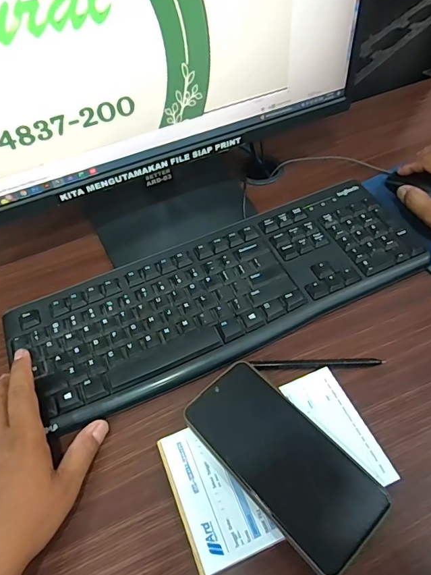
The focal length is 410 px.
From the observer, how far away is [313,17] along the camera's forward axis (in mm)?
422

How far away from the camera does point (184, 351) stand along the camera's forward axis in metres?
0.393

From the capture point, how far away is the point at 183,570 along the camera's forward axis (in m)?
0.297

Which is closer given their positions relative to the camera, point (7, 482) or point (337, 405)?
point (7, 482)

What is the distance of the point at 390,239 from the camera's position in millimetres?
449

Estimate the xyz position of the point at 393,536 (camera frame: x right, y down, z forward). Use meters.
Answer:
(0.133, 0.186, 0.303)

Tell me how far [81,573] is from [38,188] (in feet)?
1.137

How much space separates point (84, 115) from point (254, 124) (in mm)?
193

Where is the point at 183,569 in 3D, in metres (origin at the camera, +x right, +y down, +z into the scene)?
(-0.023, 0.206, 0.298)

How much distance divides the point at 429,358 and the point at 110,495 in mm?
311

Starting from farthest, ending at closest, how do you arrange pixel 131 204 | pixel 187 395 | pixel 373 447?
pixel 131 204
pixel 187 395
pixel 373 447

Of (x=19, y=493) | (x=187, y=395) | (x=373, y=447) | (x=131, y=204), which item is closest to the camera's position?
(x=19, y=493)

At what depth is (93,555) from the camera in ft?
1.021

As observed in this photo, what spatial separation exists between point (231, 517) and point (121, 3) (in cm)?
42.3

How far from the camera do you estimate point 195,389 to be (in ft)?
1.254

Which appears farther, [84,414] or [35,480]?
[84,414]

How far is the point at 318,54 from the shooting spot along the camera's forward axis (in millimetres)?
451

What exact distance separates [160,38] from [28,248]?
298 mm

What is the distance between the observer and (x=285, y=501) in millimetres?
309

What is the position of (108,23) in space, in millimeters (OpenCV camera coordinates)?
(-90, -223, 350)

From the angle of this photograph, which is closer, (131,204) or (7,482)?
(7,482)

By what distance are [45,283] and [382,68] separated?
0.620 meters

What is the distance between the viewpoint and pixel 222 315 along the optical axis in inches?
16.03
